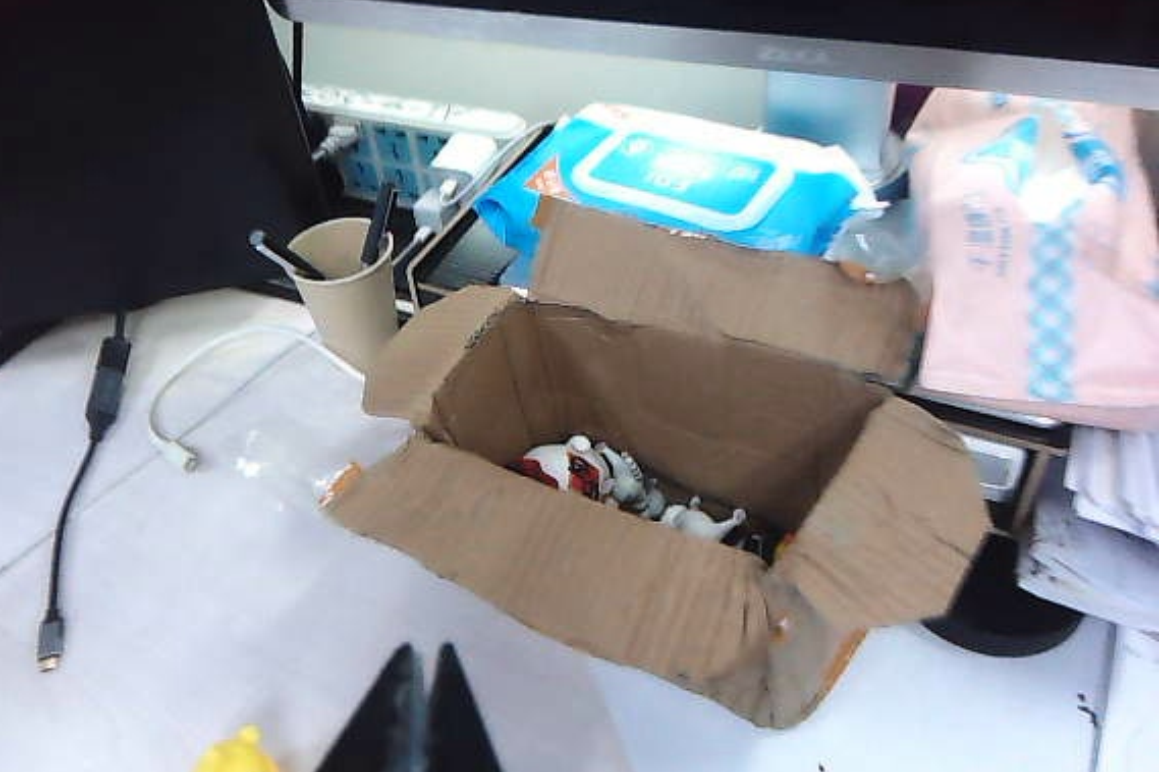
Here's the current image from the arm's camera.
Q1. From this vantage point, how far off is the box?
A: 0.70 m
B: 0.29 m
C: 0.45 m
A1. C

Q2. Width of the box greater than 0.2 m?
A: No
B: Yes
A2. B

